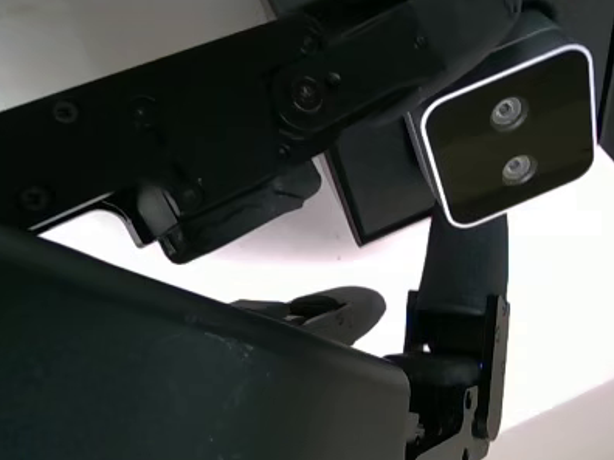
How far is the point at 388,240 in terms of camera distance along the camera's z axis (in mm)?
264

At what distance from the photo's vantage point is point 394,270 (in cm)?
28.8

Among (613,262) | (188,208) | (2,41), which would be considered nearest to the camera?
(188,208)

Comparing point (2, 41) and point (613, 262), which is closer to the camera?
point (2, 41)

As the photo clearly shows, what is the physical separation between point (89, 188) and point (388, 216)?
0.113 m

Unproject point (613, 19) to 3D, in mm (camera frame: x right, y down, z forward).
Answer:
(75, -52, 141)

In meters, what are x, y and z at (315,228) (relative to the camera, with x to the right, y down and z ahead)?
(0.004, -0.001, 0.240)

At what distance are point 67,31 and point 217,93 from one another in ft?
0.265

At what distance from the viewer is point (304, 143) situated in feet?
0.295

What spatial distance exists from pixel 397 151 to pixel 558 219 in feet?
0.600

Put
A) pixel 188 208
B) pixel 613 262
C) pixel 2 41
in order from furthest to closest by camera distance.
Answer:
pixel 613 262 → pixel 2 41 → pixel 188 208

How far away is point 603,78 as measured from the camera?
15.7 cm

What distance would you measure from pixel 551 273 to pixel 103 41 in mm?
295

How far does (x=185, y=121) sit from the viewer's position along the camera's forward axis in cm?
8.2

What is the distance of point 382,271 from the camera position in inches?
11.22

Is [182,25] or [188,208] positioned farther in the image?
[182,25]

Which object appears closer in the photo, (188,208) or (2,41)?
(188,208)

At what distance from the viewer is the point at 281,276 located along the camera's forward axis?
10.26 inches

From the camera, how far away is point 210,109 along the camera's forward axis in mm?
84

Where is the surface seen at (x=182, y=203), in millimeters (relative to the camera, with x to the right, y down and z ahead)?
(-16, -4, 83)

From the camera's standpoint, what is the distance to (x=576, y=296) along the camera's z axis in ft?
1.334

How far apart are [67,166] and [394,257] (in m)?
0.214

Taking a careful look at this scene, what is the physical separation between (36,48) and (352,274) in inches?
6.60
